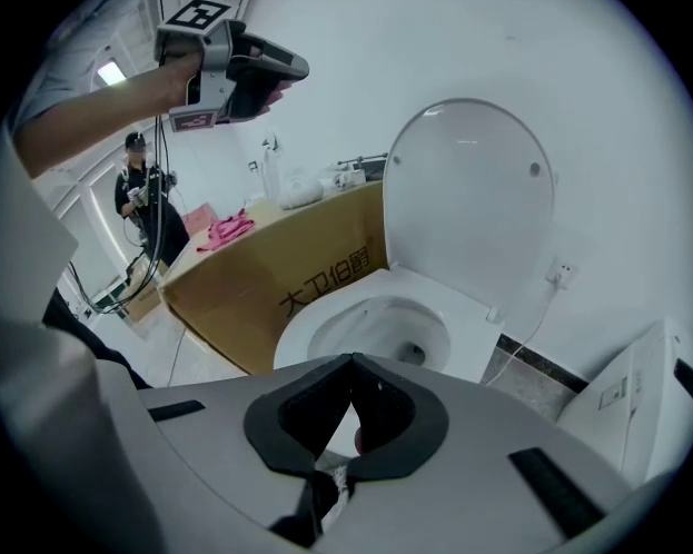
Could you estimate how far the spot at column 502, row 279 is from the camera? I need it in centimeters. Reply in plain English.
The image puts the spot at column 502, row 279 at a depth of 25.8 cm.
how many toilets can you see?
there's one toilet.
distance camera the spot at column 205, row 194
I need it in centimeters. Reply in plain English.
The image puts the spot at column 205, row 194 at a depth of 216.4 cm.
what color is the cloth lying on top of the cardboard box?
the cloth is pink.
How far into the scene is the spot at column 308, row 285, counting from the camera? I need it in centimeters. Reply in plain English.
The spot at column 308, row 285 appears at a camera distance of 48.7 cm.
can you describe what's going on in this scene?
a white toilet with its lid up stands against a white wall, next to a big cardboard box with chinese characters on it and some items on top. an arm at the upper left is holding a gripper device with a black and white marker on it, and dark gripper fingers show at the bottom. in the background someone in dark clothes and a cap is standing near some hanging cables.
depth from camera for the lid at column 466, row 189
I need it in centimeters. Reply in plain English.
Measured from the camera, the lid at column 466, row 189 is 24.8 cm away.
